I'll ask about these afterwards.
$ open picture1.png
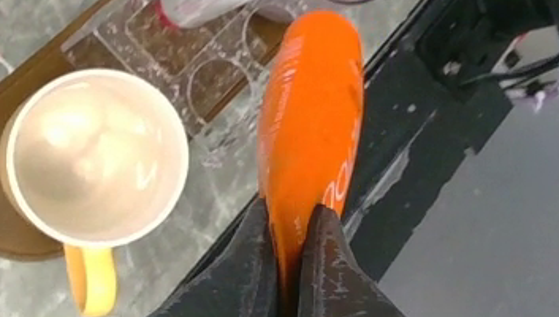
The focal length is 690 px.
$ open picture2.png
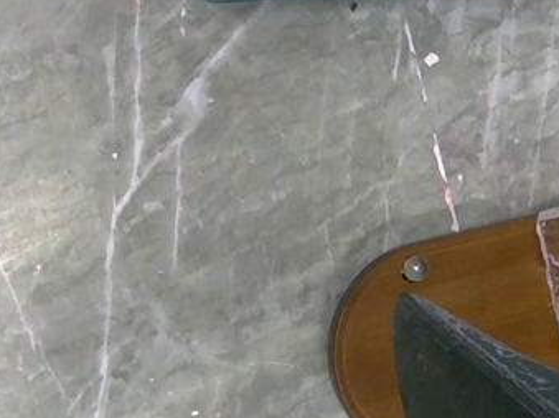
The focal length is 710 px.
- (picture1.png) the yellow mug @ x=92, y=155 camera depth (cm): 40.9
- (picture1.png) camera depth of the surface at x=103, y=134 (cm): 40.6
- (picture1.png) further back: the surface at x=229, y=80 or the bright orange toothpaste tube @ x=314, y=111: surface at x=229, y=80
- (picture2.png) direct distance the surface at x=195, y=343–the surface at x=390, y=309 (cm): 9.1
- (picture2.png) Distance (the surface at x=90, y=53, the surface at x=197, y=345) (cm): 14.5
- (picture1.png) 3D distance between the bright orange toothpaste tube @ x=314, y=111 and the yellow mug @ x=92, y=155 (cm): 27.4
